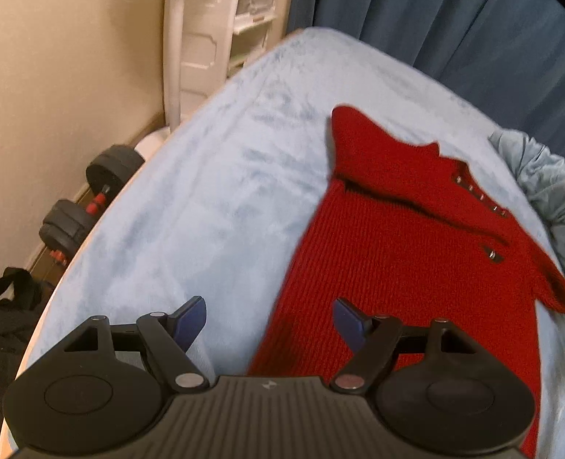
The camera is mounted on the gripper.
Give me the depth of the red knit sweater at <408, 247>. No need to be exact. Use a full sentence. The red knit sweater at <408, 247> has a depth from the camera of 31 cm.
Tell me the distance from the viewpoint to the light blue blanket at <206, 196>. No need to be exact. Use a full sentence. The picture puts the light blue blanket at <206, 196> at a depth of 29 cm.
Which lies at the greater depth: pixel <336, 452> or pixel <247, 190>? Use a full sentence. Between pixel <336, 452> and pixel <247, 190>, the object deeper in the scene is pixel <247, 190>.
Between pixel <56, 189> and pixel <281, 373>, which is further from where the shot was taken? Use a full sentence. Comparing how far pixel <281, 373> and pixel <56, 189> are from the camera, the farther is pixel <56, 189>.
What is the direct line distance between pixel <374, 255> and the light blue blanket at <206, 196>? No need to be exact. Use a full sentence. The light blue blanket at <206, 196> lies at a distance from pixel <374, 255> of about 20 cm.
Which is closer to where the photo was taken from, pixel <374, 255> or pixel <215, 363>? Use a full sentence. Of pixel <374, 255> and pixel <215, 363>, the one in front from the camera's view is pixel <215, 363>.
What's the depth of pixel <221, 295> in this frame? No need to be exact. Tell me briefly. The camera sees pixel <221, 295> at a depth of 24 cm.
